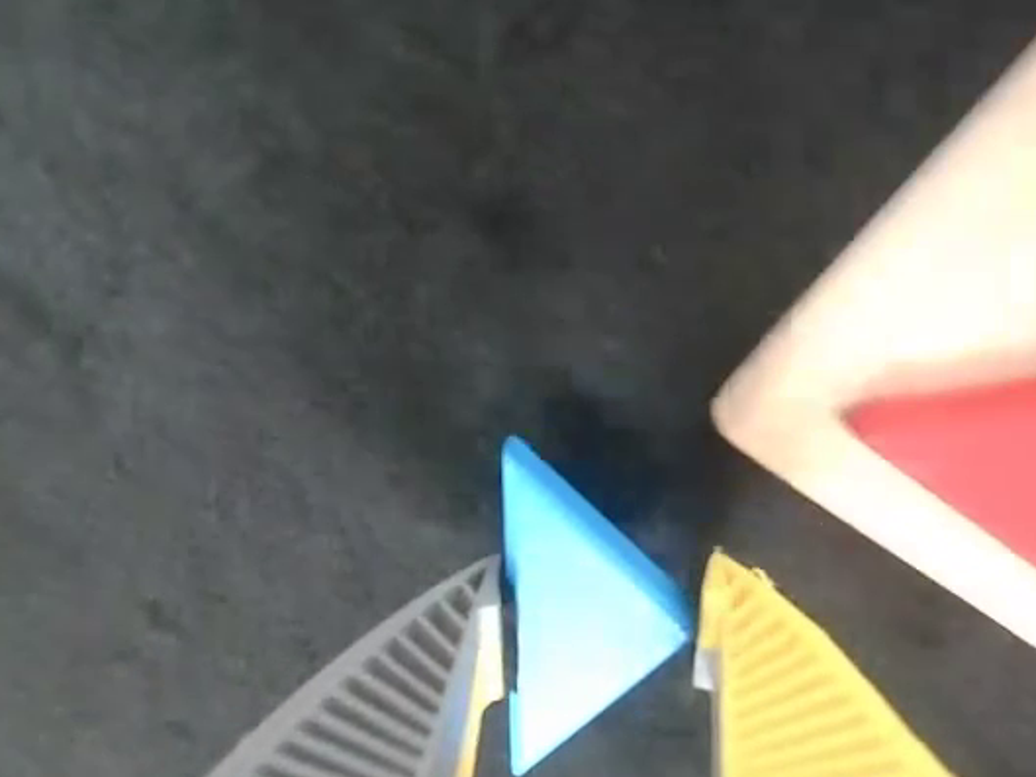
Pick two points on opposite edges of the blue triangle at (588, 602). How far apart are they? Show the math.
True size ≈ 2.3 cm
Endpoints: (511, 606), (683, 599)
Apparent size = √((683 - 511)² + (606 - 599)²) = 172 px
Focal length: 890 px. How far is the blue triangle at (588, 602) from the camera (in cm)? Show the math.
Distance = focal length × true size / apparent size = 890 × 2.3 / 172 = 11.9 cm
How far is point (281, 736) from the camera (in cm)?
9.0
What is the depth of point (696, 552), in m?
0.13
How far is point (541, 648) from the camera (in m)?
0.12
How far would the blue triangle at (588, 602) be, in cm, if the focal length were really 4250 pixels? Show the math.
Distance = focal length × true size / apparent size = 4250 × 2.3 / 172 = 56.8 cm
